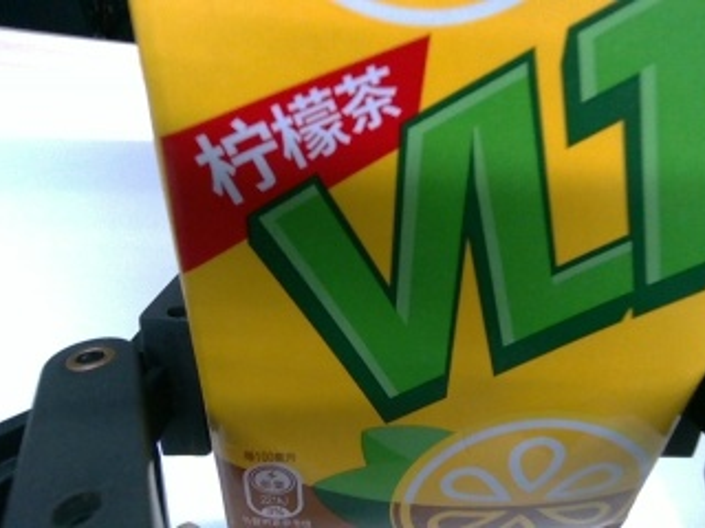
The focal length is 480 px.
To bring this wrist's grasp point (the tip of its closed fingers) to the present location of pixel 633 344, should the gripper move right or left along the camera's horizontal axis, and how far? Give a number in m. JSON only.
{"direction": "right", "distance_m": 0.018}

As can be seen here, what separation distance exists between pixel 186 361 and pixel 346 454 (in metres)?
0.03

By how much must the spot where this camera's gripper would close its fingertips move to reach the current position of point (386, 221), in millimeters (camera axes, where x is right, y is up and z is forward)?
(-13, 6, -62)

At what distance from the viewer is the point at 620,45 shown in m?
0.04

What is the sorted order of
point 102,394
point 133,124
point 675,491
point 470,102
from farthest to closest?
point 133,124, point 675,491, point 102,394, point 470,102

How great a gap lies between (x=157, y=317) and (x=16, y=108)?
0.24 m

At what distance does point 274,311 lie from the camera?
0.06 metres

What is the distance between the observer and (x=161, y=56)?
0.139ft

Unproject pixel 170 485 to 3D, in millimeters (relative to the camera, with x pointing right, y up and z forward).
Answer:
(-50, -61, 134)

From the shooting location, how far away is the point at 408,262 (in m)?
0.05

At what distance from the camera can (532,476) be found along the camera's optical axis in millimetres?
68

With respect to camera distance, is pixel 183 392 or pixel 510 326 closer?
pixel 510 326

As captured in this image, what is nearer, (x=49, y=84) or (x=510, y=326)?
(x=510, y=326)

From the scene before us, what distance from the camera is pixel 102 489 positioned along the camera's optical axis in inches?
2.00

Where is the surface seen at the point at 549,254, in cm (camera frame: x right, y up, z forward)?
(2.1, 0.1, 4.9)

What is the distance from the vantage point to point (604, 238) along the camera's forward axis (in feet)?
0.16

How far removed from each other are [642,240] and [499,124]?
20mm

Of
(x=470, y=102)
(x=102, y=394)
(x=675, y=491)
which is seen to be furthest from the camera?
(x=675, y=491)

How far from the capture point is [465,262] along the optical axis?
0.05 meters

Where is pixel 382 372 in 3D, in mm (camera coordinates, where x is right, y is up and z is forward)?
(4, -13, 59)

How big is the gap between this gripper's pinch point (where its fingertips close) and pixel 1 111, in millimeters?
253

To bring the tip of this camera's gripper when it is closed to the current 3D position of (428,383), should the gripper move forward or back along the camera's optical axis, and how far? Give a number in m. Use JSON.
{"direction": "back", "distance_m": 0.051}

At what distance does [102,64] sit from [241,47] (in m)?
0.31

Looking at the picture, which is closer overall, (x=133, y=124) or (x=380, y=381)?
(x=380, y=381)

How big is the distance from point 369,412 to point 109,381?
0.04 meters

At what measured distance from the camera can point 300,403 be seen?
2.49 inches

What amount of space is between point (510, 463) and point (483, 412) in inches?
0.45
